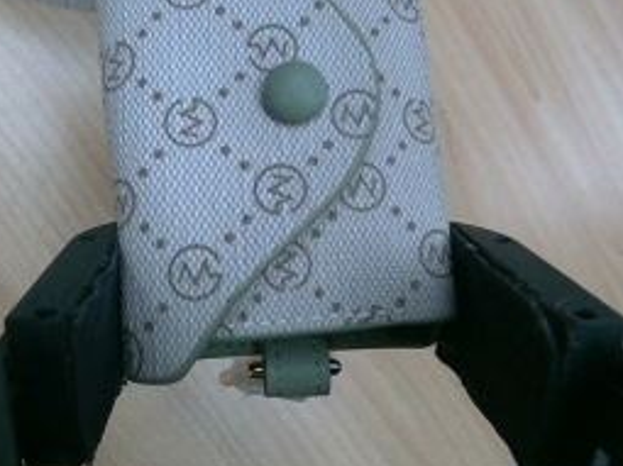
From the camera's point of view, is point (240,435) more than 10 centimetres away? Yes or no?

yes

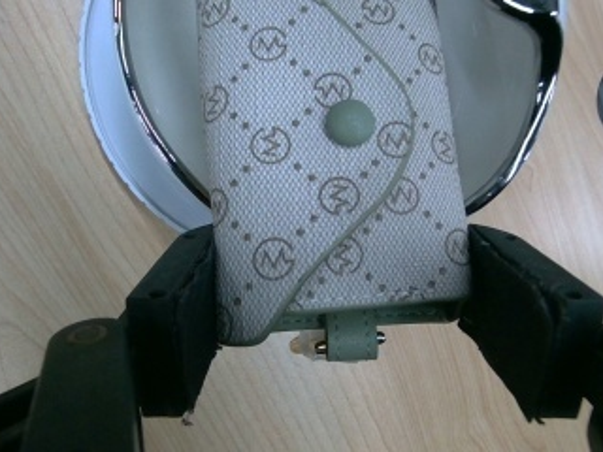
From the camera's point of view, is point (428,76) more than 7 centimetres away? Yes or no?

yes

